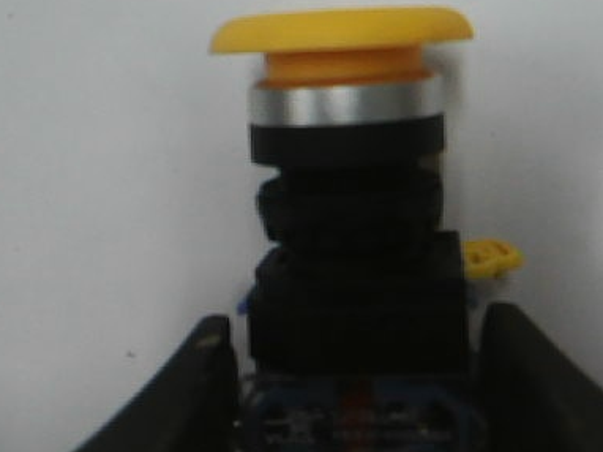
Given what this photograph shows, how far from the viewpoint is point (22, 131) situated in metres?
0.141

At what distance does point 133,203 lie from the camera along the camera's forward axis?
0.462ft

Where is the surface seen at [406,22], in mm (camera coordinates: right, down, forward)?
(13, -26, 96)

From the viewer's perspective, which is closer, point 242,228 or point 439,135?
point 439,135

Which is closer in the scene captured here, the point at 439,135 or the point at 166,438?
the point at 166,438

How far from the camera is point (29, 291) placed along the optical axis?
0.478ft

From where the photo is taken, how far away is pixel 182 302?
14.3 cm

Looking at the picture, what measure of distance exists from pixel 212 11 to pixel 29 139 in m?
0.040

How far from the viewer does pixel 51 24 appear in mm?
137

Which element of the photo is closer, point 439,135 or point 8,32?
point 439,135

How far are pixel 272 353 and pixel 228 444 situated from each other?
1.3 cm

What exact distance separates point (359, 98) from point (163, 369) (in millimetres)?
42

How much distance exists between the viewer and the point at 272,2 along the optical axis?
0.432 feet

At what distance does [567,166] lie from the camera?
0.130 meters

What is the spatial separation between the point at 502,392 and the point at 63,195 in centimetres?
8.4

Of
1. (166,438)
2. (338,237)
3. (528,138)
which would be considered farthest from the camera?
(528,138)

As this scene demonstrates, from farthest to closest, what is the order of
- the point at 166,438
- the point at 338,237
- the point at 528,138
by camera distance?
1. the point at 528,138
2. the point at 338,237
3. the point at 166,438

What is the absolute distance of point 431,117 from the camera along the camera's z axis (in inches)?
4.11

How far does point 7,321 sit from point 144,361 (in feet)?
0.085

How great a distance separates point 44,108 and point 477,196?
0.078 m

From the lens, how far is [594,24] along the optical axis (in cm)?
12.6

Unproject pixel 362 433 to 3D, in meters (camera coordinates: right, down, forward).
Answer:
(0.008, 0.028, 0.110)

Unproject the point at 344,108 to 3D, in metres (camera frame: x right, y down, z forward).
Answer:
(0.006, -0.015, 0.099)
